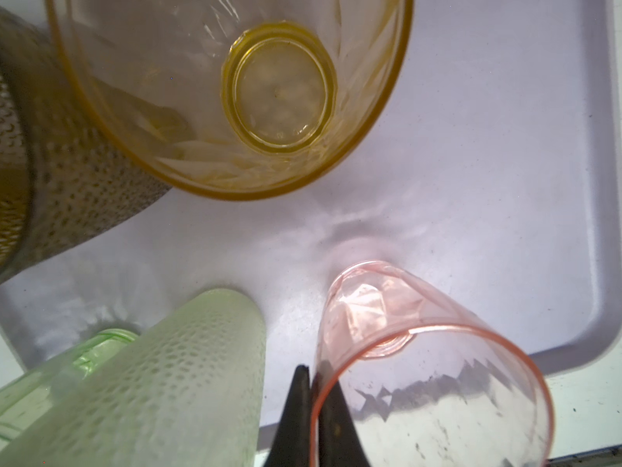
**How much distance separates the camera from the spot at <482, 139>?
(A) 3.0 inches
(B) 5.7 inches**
(B) 5.7 inches

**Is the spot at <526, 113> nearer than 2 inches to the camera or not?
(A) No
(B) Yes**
(A) No

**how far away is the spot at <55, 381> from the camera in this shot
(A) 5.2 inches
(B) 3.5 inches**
(A) 5.2 inches

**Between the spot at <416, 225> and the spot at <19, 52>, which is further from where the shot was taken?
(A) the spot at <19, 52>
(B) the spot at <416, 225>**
(B) the spot at <416, 225>

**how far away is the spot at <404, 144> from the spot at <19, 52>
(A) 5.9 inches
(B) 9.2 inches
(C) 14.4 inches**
(A) 5.9 inches

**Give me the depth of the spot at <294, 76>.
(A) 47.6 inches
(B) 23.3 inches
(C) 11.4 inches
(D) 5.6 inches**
(D) 5.6 inches

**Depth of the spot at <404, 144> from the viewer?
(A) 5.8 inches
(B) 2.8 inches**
(A) 5.8 inches

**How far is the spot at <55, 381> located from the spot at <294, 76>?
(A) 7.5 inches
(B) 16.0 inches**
(A) 7.5 inches

